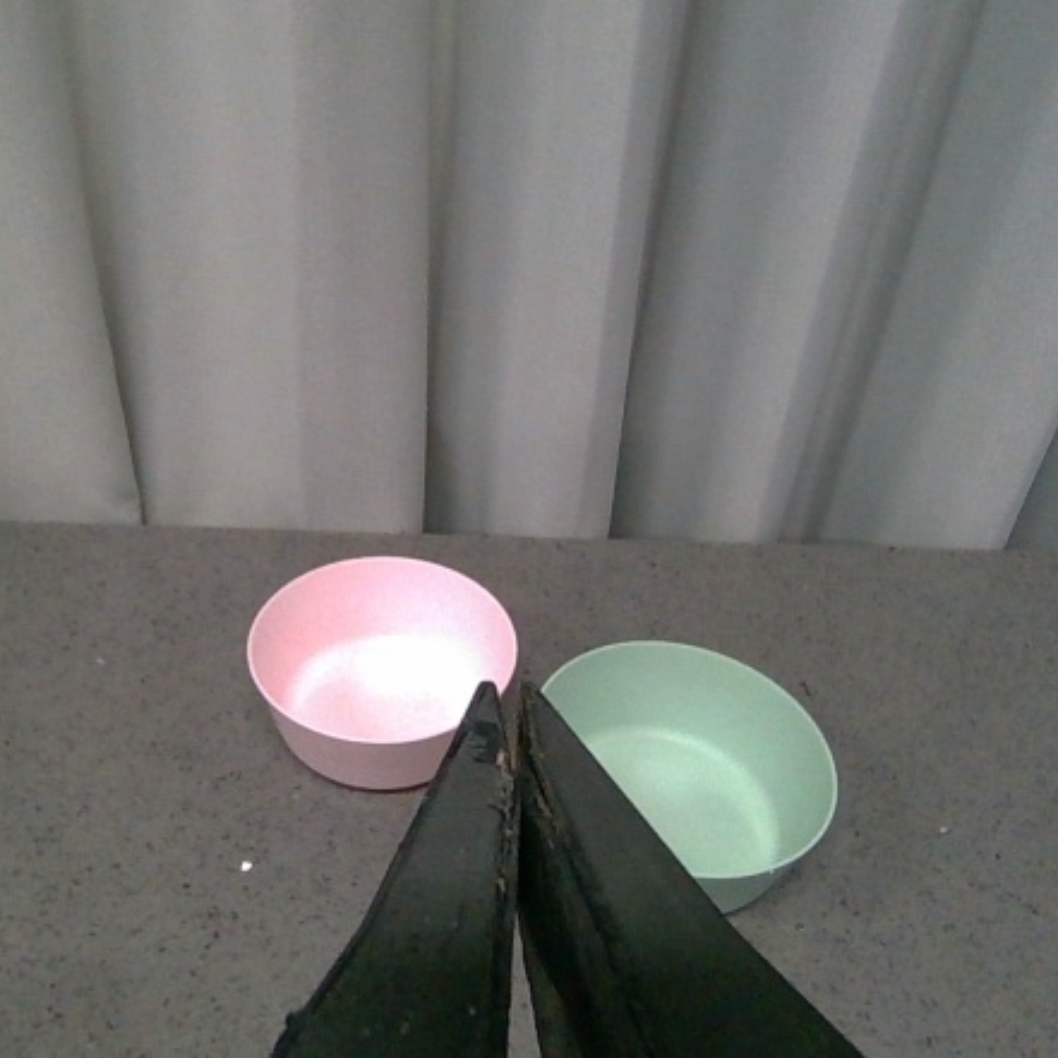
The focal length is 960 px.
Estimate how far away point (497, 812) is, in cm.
7.9
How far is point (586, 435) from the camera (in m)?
0.537
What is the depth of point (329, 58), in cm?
42.1
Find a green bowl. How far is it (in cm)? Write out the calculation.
Location: (720, 759)
Opposite edges: (625, 642), (800, 855)
Size in pixels = sqrt((800 - 625)**2 + (855 - 642)**2) = 276 px
Physical size ~ 10.8 cm
Depth = focal length * physical size / size in pixels = 960 * 10.8 / 276 = 37.6 cm
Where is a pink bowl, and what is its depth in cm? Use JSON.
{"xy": [373, 651], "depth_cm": 47.2}
